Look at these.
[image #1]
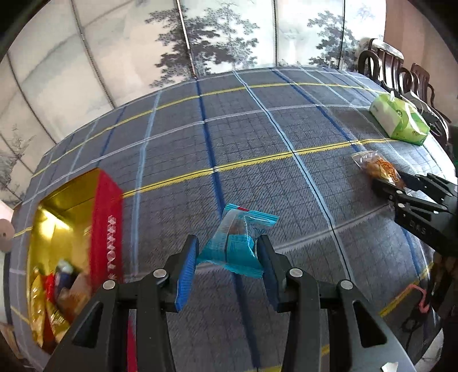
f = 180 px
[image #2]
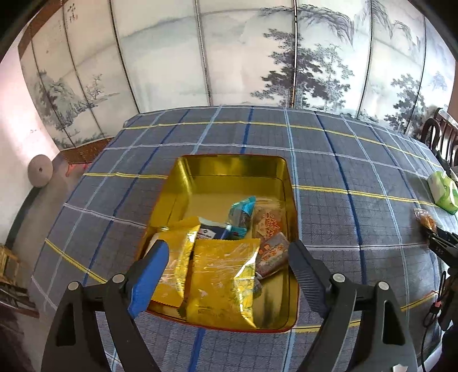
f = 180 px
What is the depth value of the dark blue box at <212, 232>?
~8.2 in
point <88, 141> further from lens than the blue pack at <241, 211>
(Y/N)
Y
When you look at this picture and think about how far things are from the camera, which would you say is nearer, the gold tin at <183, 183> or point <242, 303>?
point <242, 303>
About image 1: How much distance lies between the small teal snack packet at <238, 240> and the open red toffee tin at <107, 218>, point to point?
~5.6 in
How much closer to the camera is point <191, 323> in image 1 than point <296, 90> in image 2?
26.1 in
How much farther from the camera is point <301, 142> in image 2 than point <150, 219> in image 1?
7.1 in
